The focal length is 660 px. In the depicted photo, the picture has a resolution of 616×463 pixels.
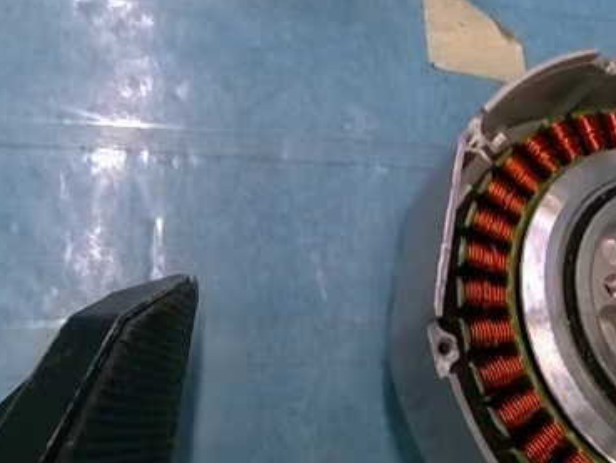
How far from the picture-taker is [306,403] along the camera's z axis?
4.57 inches

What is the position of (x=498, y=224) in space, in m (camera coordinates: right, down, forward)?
(0.032, -0.001, 0.109)

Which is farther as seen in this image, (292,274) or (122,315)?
(292,274)

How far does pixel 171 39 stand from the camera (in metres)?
0.137

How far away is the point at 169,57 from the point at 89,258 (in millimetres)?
45

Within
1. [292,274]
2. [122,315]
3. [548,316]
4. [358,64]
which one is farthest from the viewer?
[358,64]

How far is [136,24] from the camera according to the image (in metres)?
0.137

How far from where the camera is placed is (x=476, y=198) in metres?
0.110

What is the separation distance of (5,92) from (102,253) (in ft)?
0.119

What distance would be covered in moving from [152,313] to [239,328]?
0.118 ft

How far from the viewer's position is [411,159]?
140 millimetres

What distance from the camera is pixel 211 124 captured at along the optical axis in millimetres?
132

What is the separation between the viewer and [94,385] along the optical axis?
0.226ft

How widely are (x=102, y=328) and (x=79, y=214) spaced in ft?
0.161

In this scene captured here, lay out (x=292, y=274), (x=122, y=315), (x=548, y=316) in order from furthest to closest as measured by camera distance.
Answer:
(x=292, y=274) → (x=548, y=316) → (x=122, y=315)

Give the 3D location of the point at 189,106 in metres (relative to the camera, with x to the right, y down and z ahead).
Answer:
(-0.023, -0.025, 0.133)

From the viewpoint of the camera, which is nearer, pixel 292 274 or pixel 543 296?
pixel 543 296

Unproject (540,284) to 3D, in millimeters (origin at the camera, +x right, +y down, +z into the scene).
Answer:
(38, 9, 105)

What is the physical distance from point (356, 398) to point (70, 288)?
0.175 feet

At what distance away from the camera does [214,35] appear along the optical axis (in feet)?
0.458

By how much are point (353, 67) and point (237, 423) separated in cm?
7.9

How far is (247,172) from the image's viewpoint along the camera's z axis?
130 mm

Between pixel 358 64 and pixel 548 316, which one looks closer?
pixel 548 316
